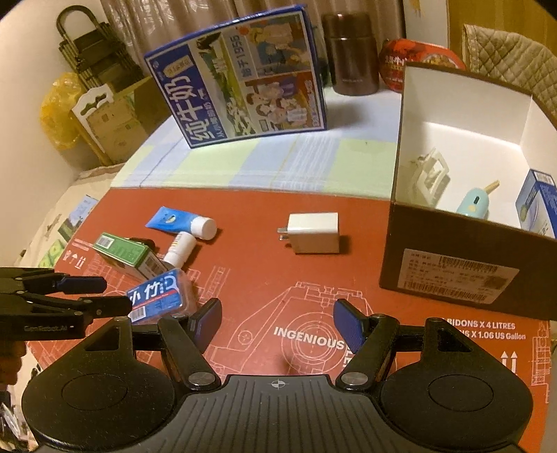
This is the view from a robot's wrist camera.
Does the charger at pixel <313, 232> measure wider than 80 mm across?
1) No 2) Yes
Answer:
1
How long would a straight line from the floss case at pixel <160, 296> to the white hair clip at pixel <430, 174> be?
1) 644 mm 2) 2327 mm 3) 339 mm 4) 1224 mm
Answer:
3
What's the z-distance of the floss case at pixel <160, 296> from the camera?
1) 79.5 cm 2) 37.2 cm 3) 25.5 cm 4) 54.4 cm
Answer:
3
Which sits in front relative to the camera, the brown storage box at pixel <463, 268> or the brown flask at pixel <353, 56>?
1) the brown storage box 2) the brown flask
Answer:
1
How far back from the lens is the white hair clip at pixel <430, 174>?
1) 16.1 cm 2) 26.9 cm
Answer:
2
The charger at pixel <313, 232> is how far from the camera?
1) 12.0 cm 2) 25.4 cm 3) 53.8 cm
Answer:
2
